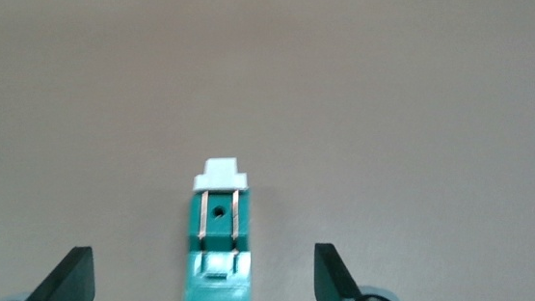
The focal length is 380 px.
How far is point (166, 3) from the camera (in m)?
0.47
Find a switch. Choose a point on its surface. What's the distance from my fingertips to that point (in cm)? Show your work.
Where the fingertips would meet: pixel (206, 252), depth: about 16.4 cm
Switch: pixel (218, 260), depth: about 25.0 cm
Forward = object depth - fingertip depth = 25.0 - 16.4 = 8.6 cm
Right of the fingertips: about 0.3 cm
Down from the fingertips: about 3.8 cm
Straight-line distance = sqrt(forward^2 + right^2 + down^2) = sqrt(8.6^2 + 0.3^2 + 3.8^2) = 9.4 cm
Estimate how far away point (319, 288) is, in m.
0.14
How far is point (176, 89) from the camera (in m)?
0.38
